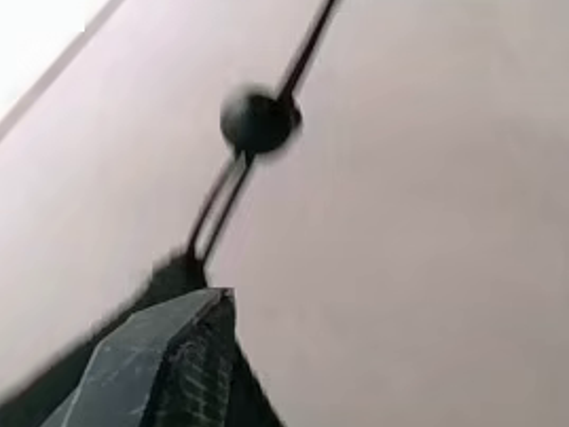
Between the point at (66, 417) and the point at (127, 104), the object deeper in the scene is the point at (127, 104).
As far as I can tell, the point at (49, 239) is 313 mm from the camera.
Measured from the camera, the point at (60, 413) is 72 mm away.
Measured from the camera, the point at (214, 423) is 88 mm away.
The point at (60, 413) lies at a distance from the point at (49, 239) of about 250 mm.
The estimated distance from the point at (127, 104) to the point at (66, 417) is 323 mm.
